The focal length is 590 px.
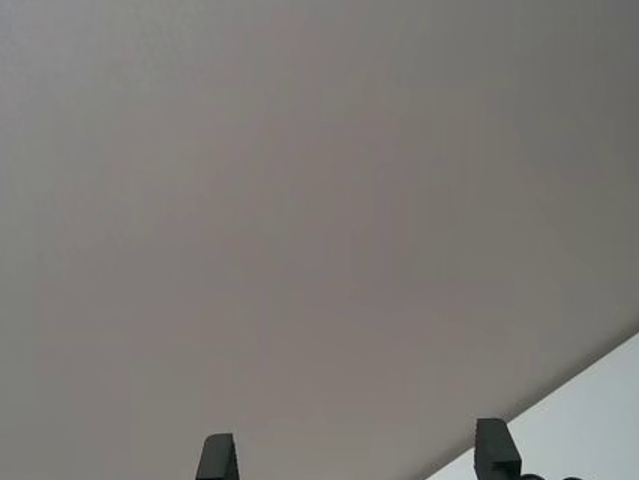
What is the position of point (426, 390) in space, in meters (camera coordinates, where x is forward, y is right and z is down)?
(0.415, 0.076, 0.107)

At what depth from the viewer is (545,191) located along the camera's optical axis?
449 millimetres

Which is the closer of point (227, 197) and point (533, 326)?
point (227, 197)

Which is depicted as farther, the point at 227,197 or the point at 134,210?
the point at 227,197

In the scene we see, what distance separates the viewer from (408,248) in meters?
0.394

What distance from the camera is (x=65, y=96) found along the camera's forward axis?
0.286 meters

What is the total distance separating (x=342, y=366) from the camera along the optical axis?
380 millimetres

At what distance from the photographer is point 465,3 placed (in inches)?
15.47

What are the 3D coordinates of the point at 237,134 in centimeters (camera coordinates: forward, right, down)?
(32.9, -4.5, -5.8)

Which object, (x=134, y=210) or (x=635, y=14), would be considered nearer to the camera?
(x=134, y=210)

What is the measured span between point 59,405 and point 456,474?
26.6 cm

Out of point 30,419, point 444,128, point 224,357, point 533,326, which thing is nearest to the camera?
point 30,419

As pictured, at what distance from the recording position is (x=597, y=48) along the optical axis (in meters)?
0.458

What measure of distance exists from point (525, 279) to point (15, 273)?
0.347 m

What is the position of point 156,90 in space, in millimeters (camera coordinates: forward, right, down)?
(305, -84, -77)

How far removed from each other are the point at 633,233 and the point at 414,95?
0.855 feet

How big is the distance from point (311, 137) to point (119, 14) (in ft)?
0.399

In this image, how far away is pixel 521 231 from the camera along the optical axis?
442mm

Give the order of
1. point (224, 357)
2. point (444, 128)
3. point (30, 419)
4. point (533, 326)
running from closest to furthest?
point (30, 419) → point (224, 357) → point (444, 128) → point (533, 326)

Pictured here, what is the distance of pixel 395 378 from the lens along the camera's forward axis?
0.401 meters

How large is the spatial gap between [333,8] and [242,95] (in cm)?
7.8

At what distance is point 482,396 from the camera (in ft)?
1.452

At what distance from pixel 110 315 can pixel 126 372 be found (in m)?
0.033
